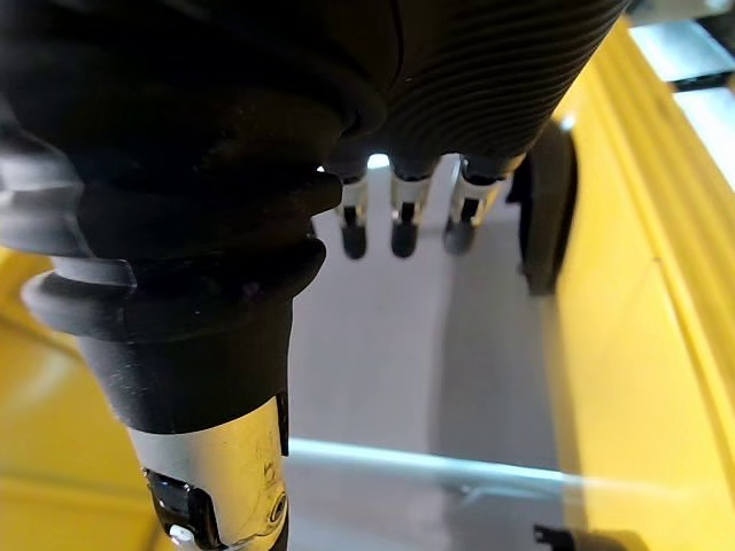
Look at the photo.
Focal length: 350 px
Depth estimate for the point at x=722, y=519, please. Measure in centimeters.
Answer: 8.6 cm
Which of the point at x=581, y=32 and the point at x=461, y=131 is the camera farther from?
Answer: The point at x=461, y=131
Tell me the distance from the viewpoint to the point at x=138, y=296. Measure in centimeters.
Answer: 5.9 cm
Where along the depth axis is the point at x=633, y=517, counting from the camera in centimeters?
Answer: 11.5 cm
